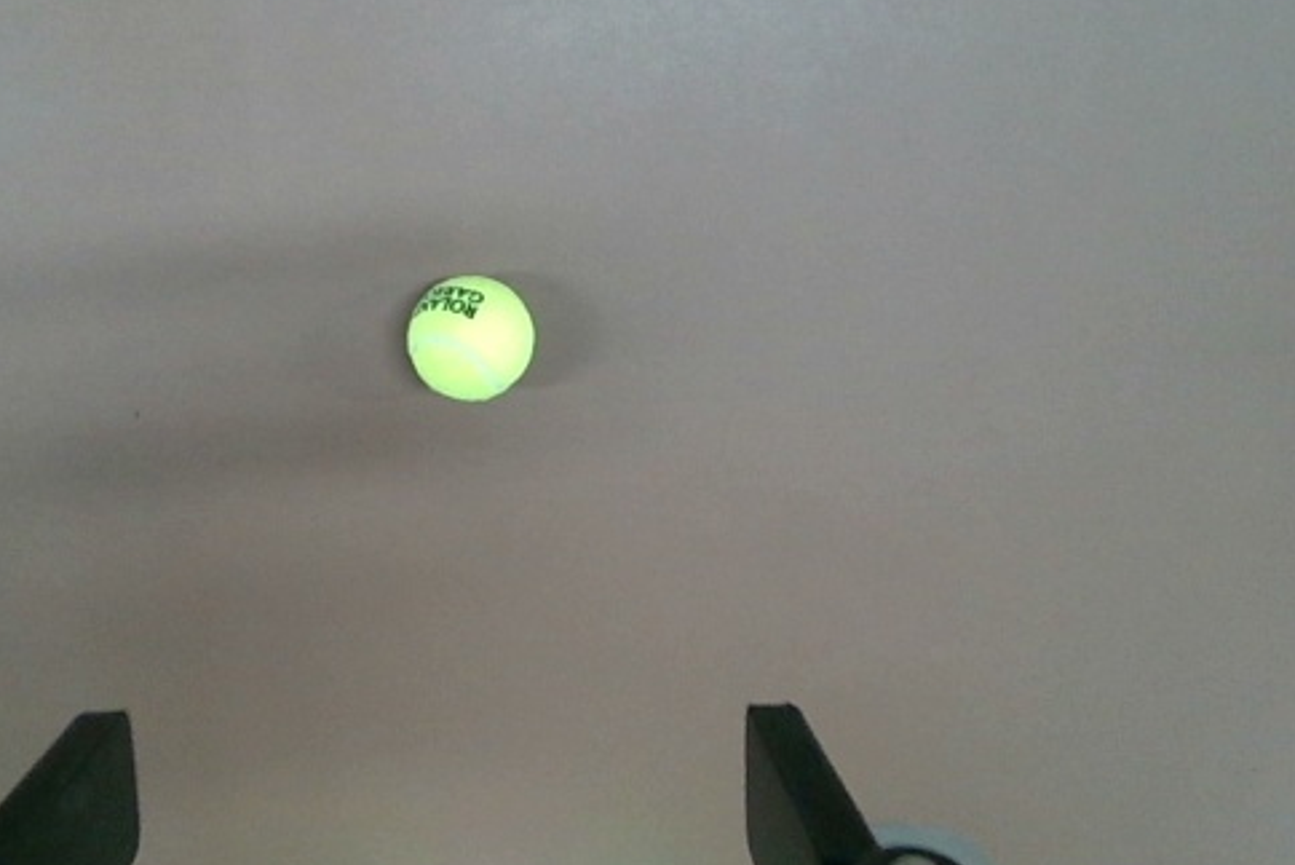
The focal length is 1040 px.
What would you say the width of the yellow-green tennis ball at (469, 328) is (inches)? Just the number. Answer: 2.6
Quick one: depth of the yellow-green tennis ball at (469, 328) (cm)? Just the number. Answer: 53.8
